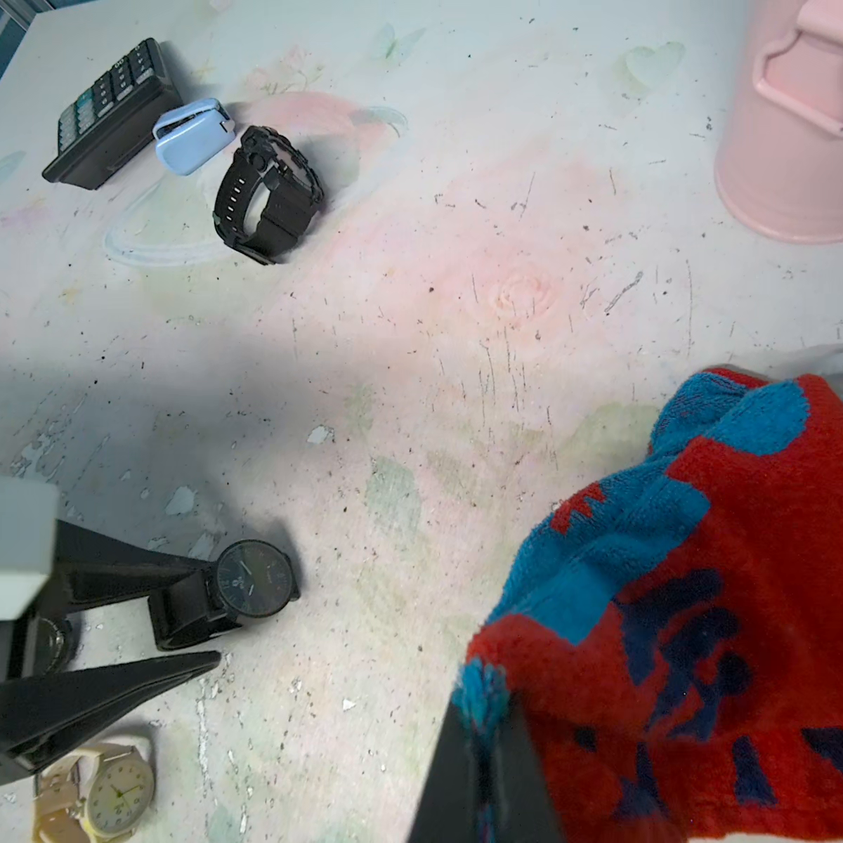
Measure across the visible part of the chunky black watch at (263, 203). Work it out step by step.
Physical size ≈ 7.4 cm
Edge pixels: (239, 251), (293, 147)
Size in the image = √((293 − 239)² + (251 − 147)²) = 117 px
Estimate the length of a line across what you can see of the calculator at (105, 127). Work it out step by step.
Physical size ≈ 13.0 cm
Edge pixels: (47, 181), (166, 71)
Size in the image = √((166 − 47)² + (181 − 71)²) = 162 px
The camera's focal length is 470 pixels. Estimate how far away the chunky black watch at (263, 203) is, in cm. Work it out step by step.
Depth = focal length × physical size / size in the image = 470 × 7.4 / 117 = 29.7 cm
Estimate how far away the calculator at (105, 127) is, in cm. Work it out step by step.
Depth = focal length × physical size / size in the image = 470 × 13.0 / 162 = 37.7 cm
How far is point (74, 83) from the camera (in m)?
0.493
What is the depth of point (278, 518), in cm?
27.6
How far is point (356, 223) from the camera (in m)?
0.325
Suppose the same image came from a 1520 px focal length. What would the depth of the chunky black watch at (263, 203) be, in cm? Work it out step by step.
Depth = focal length × physical size / size in the image = 1520 × 7.4 / 117 = 96.1 cm
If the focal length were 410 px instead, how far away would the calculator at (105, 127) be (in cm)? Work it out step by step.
Depth = focal length × physical size / size in the image = 410 × 13.0 / 162 = 32.9 cm
